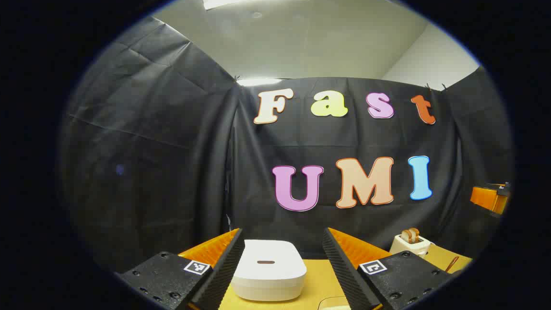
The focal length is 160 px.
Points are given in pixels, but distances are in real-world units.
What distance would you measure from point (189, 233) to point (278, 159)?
677 millimetres

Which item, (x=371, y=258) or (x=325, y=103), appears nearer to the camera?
(x=371, y=258)

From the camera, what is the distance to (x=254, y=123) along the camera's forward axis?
103.4 cm

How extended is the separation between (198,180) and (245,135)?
0.456 m

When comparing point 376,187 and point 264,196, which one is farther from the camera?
point 264,196

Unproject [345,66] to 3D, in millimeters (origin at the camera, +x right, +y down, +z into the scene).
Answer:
(881, -1323, 1523)

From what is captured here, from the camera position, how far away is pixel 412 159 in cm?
59.8

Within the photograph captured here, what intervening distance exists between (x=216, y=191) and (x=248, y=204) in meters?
0.215

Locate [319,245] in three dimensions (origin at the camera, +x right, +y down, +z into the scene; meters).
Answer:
(0.239, 0.569, 0.685)

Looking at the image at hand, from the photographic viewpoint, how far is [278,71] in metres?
1.687

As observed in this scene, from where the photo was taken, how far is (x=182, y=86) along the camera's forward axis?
1.896 feet

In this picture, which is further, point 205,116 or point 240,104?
point 240,104

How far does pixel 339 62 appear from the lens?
1490mm

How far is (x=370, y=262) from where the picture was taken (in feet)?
0.194

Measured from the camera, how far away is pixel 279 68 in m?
1.700

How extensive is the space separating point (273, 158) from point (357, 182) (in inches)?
19.92

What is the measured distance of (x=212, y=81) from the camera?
2.707ft
